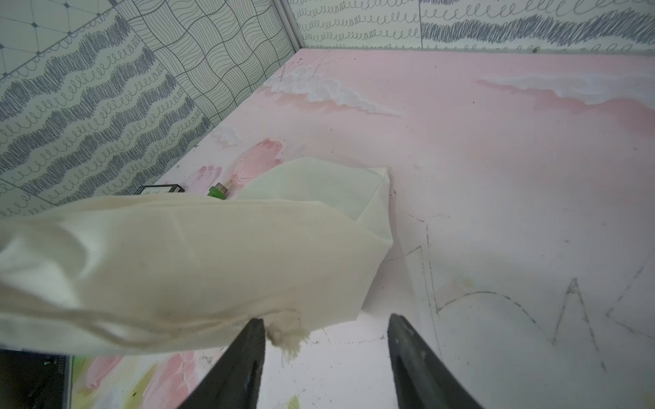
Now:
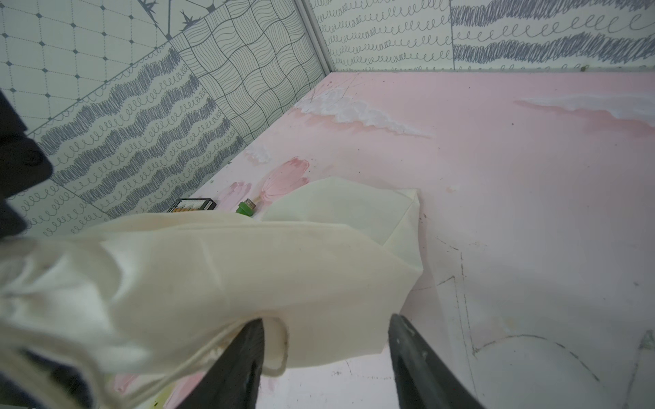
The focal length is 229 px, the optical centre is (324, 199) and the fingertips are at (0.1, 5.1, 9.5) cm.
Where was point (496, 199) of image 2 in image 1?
[457, 174]
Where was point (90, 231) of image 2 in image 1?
[44, 213]
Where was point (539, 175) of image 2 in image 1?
[494, 150]
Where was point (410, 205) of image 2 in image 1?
[381, 182]
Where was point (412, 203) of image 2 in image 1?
[383, 180]
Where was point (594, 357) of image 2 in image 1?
[533, 304]
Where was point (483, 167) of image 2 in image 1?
[447, 144]
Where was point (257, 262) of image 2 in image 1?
[231, 241]
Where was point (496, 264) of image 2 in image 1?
[457, 232]
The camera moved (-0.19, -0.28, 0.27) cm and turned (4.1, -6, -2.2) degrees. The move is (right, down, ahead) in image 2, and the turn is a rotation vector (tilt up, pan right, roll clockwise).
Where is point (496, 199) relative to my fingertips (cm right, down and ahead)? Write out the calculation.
In image 1: (457, 174)
Lens distortion: small
Corrected for the turn = (457, 174) rotated by (-4.1, 6, 2.2) degrees = (491, 195)
Parallax in x = 491 - 496 = -5 px, too small to triangulate
Depth: about 23.7 cm
Right of the camera = (x - centre x) * depth / focal length = (496 - 324) * 23.7 / 229 = 17.8 cm
Down from the camera = (y - centre y) * depth / focal length = (199 - 199) * 23.7 / 229 = 0.0 cm
From the fingertips = (right, down, depth) - fingertips = (17.8, 0.0, 23.7) - (0.1, 5.1, 9.5) = (17.7, -5.1, 14.2) cm
Is that point where the fingertips would close? no
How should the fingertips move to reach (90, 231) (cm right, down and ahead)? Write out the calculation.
In image 1: (44, 213)
Lens distortion: small, but non-square pixels can throw off triangulation
Depth: about 7.5 cm
Right of the camera = (x - centre x) * depth / focal length = (90 - 324) * 7.5 / 229 = -7.7 cm
Down from the camera = (y - centre y) * depth / focal length = (231 - 199) * 7.5 / 229 = 1.0 cm
From the fingertips = (right, down, depth) - fingertips = (-7.7, 1.0, 7.5) - (0.1, 5.1, 9.5) = (-7.8, -4.1, -2.0) cm
Is that point where the fingertips would close? no
